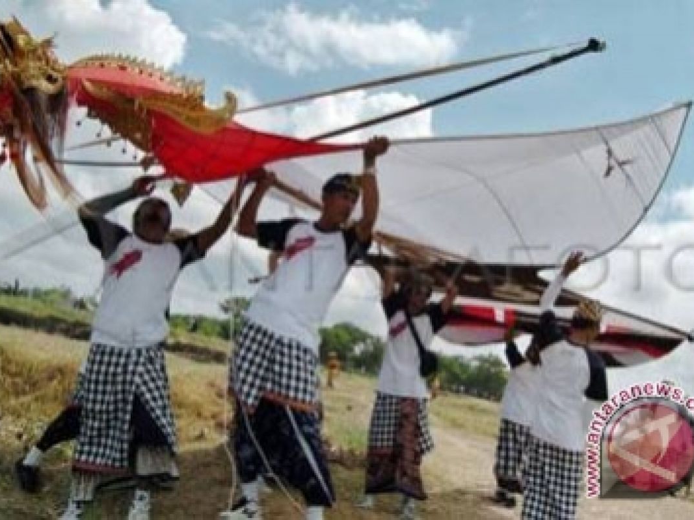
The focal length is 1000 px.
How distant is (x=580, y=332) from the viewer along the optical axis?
571 centimetres

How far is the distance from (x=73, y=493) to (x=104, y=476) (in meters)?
0.31

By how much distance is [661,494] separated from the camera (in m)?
8.07

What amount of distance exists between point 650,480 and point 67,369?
4414mm

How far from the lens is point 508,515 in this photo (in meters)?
6.90

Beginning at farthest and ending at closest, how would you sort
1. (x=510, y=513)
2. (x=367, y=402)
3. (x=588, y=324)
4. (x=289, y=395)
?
(x=367, y=402), (x=510, y=513), (x=588, y=324), (x=289, y=395)

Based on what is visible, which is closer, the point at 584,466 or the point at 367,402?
the point at 584,466

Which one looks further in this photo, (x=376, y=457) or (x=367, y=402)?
(x=367, y=402)

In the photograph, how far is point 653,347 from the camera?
749 centimetres

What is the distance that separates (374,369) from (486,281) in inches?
274

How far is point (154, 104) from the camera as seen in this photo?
490cm

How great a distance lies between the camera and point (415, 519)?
608 cm

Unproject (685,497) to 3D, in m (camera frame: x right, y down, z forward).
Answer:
(3.03, 2.13, 9.00)

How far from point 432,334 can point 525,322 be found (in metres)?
1.13

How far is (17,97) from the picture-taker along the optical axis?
4.71m

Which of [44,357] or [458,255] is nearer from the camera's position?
[458,255]

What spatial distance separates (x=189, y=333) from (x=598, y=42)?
350 inches

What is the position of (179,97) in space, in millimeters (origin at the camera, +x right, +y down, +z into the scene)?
(-822, -795, 4890)

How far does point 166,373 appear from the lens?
17.0ft

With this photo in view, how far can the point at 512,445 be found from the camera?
23.0 ft

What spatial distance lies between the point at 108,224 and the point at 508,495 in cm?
367

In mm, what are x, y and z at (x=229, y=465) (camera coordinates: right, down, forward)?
(-702, 1227, 5954)

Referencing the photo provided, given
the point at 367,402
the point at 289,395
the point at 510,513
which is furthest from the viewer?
the point at 367,402
